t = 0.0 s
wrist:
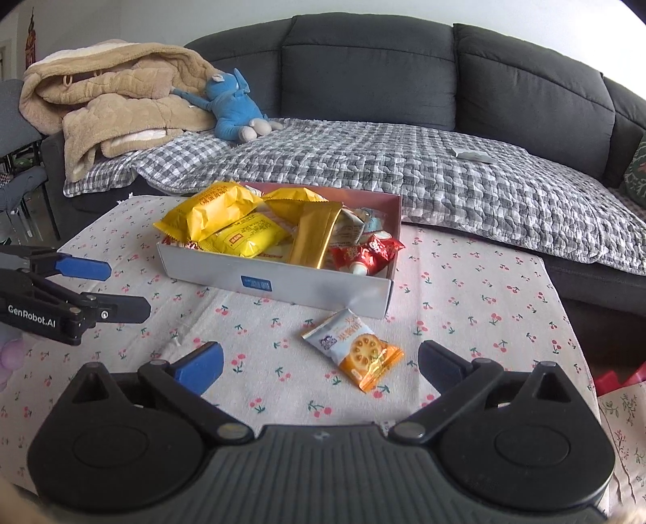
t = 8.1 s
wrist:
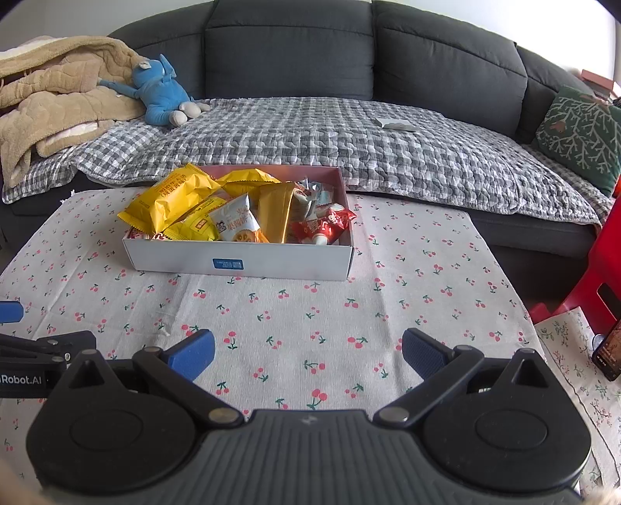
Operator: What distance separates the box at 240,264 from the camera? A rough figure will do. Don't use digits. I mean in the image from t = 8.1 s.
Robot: Twenty-nine centimetres.
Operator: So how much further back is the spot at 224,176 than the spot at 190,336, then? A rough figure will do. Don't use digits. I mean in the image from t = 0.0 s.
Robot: Twenty-five centimetres.
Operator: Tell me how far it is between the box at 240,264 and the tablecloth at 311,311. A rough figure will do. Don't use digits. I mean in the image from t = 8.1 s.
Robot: Nine centimetres.
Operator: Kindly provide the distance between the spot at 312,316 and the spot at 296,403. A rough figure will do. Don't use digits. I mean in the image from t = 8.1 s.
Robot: Nine centimetres.
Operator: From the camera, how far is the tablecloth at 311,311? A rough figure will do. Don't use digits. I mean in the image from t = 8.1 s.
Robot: Twenty-eight centimetres.
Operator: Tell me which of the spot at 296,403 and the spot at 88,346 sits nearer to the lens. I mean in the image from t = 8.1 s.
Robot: The spot at 88,346.
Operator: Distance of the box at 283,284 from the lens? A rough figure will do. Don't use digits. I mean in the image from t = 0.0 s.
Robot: Twenty-eight centimetres.
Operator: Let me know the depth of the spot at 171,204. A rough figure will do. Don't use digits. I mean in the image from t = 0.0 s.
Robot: Fifty-one centimetres.
